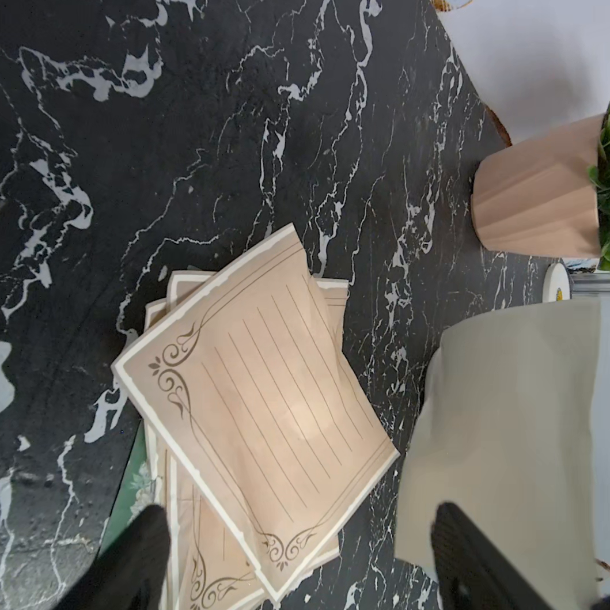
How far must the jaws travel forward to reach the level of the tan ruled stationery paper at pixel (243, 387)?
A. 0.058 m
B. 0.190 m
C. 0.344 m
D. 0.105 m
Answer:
D.
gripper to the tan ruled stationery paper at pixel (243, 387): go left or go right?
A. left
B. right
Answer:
A.
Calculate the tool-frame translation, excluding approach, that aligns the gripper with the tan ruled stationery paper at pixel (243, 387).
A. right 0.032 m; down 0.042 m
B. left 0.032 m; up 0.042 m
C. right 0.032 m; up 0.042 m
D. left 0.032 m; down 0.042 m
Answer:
D.
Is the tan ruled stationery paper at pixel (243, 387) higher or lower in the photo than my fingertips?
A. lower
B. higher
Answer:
B.
